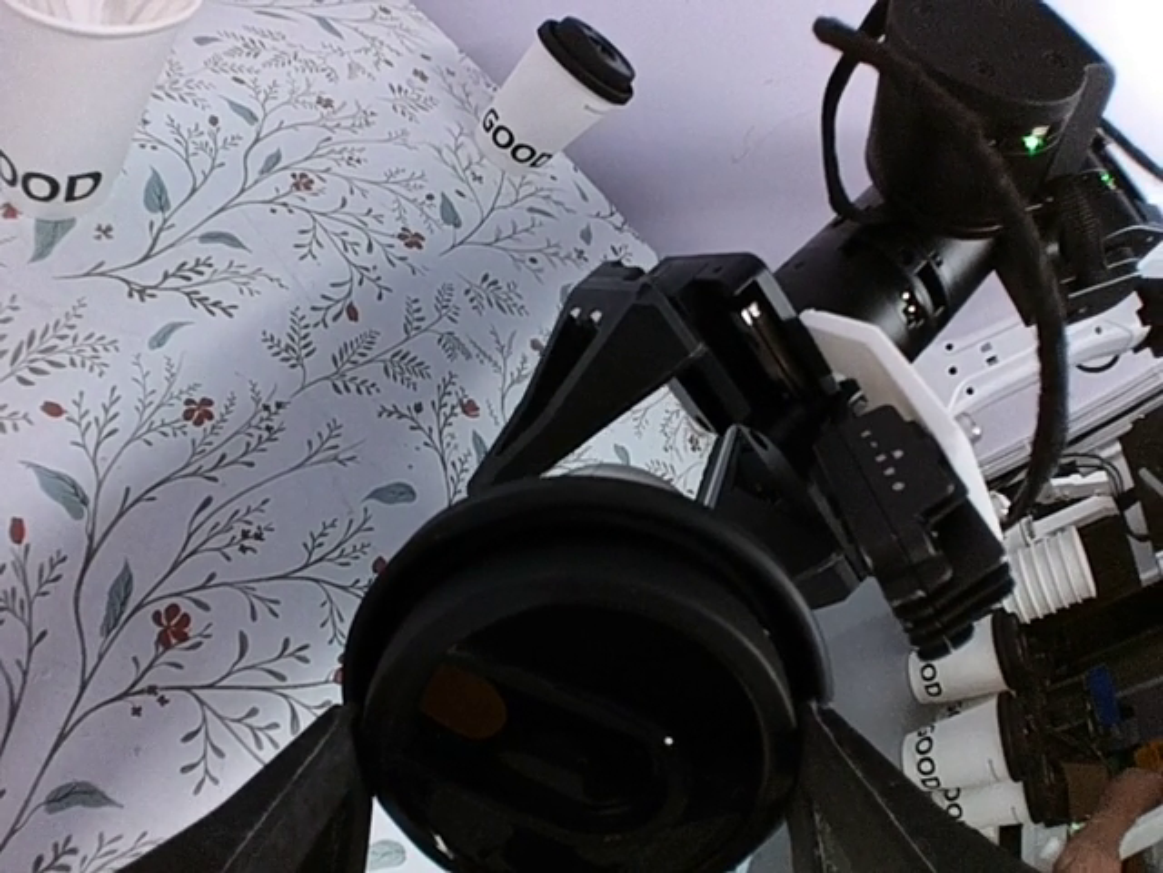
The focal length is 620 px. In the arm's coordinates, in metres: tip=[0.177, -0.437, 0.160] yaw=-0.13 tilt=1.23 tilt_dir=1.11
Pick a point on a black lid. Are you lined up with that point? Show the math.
Black lid: at (591, 59)
Spot straight below the gripper: (578, 741)
Gap right in the picture ~ 0.035 m
Gap up in the picture ~ 0.425 m
Picture right, in the arm's axes = (cos(yaw), sin(yaw)) = (cos(-0.13), sin(-0.13)) = (0.992, -0.130)
Picture up, in the arm's axes = (-sin(yaw), cos(yaw)) = (0.130, 0.992)
Move = gap right * picture right + gap up * picture up = 0.035 * (0.992, -0.130) + 0.425 * (0.130, 0.992) = (0.090, 0.417) m
Target = tip + move = (0.177, -0.437) + (0.090, 0.417) = (0.267, -0.020) m
Distance to move = sqrt(0.090**2 + 0.417**2) = 0.427 m
Lined up (within 0.02 m)? 0.427 >= 0.02, so no
